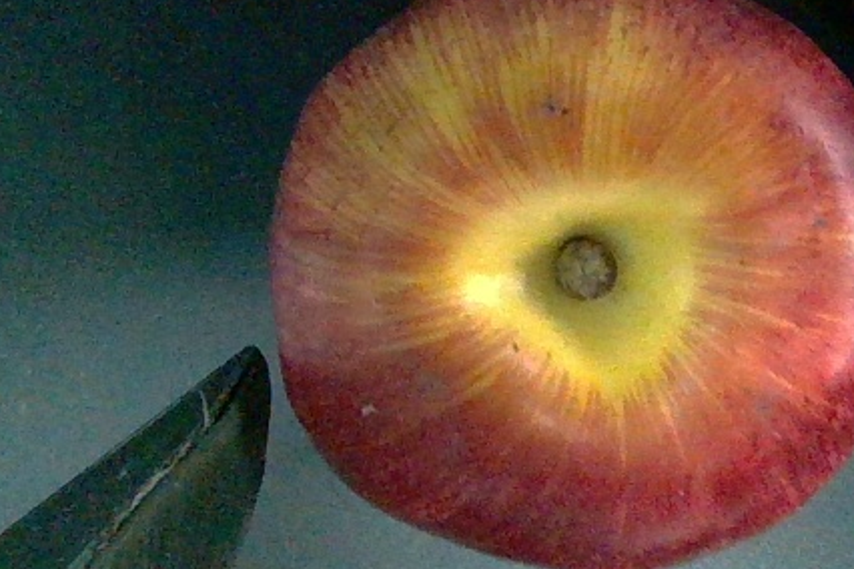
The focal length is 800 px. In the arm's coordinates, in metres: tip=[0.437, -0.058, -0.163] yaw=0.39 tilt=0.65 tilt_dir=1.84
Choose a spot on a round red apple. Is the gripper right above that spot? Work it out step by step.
Round red apple: at (592, 267)
Where the gripper would land: (593, 382)
Offset right in the image ≈ -0.003 m
Offset up in the image ≈ 0.014 m
Image right, in the arm's axes = (cos(yaw), sin(yaw)) = (cos(0.39), sin(0.39)) = (0.925, 0.380)
Image up, in the arm's axes = (-sin(yaw), cos(yaw)) = (-0.380, 0.925)
Move = offset right * image right + offset up * image up = -0.003 * (0.925, 0.380) + 0.014 * (-0.380, 0.925) = (-0.008, 0.012) m
Target = tip + move = (0.437, -0.058) + (-0.008, 0.012) = (0.429, -0.046) m
Distance to move = sqrt((-0.008)^2 + 0.012^2) = 0.014 m
Lined up (within 0.02 m)? 0.014 < 0.02, so yes
